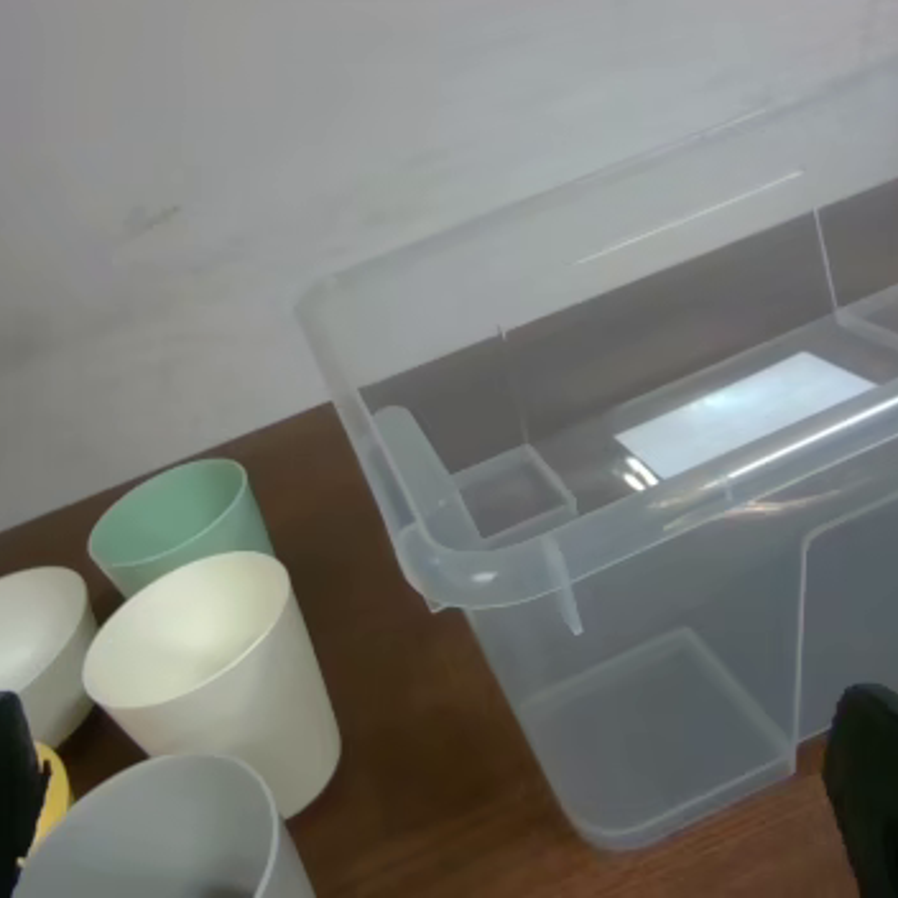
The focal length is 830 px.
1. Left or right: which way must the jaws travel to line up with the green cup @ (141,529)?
left
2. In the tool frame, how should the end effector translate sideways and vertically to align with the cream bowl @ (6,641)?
left 233mm; down 218mm
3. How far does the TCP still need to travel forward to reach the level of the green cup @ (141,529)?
266mm
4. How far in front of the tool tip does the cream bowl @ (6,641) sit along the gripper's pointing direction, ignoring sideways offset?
277mm
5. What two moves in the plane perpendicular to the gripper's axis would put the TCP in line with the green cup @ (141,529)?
left 144mm; down 140mm
